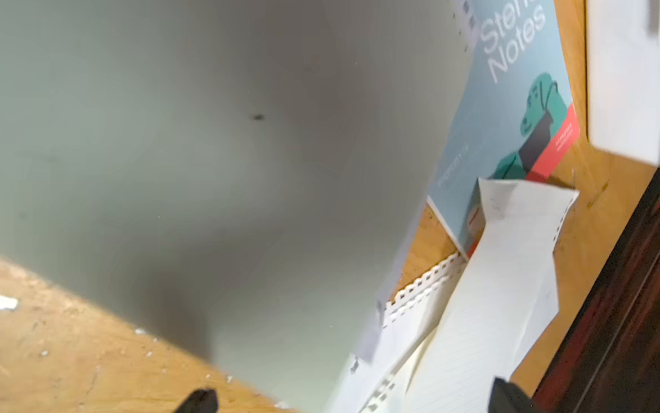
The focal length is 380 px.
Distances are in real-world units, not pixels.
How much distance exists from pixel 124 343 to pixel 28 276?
4.7 cm

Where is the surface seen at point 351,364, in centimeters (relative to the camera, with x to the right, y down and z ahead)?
(1.5, 9.8, 25.6)

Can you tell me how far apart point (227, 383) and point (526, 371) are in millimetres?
376

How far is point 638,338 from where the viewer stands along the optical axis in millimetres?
472

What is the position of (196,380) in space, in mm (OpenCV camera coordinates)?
(-67, 82, 197)

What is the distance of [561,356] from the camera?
1.701 ft

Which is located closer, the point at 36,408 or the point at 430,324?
the point at 36,408

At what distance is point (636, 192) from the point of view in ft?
1.524

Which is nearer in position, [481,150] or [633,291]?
[481,150]

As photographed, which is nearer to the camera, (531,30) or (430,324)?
(531,30)

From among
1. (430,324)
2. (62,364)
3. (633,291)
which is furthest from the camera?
(633,291)

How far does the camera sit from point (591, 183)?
38.0 cm

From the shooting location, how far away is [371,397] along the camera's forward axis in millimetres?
281

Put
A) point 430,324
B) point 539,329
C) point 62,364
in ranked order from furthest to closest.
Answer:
point 539,329, point 430,324, point 62,364

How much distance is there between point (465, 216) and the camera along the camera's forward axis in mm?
270

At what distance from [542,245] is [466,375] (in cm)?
13.3

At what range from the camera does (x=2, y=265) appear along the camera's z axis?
0.454 ft

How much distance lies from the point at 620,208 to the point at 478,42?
14.21 inches

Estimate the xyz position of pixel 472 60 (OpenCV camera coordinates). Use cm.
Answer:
(8.7, -8.3, 22.5)

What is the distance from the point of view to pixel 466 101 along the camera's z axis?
23.3 centimetres

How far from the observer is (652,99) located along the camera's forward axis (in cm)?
27.8

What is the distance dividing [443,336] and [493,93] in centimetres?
17.2

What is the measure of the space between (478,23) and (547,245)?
23.5 cm
